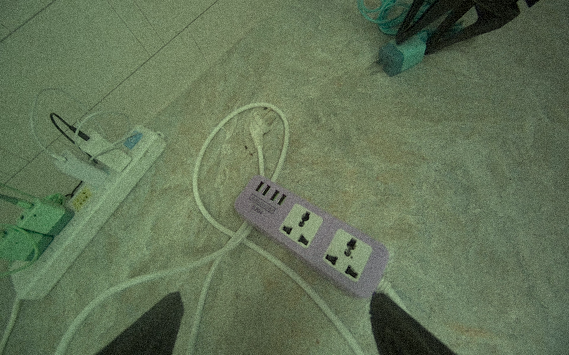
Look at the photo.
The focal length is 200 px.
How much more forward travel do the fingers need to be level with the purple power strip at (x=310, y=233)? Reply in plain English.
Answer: Something like 95 mm.
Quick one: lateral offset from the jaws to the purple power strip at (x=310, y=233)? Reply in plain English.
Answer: Something like 37 mm right.
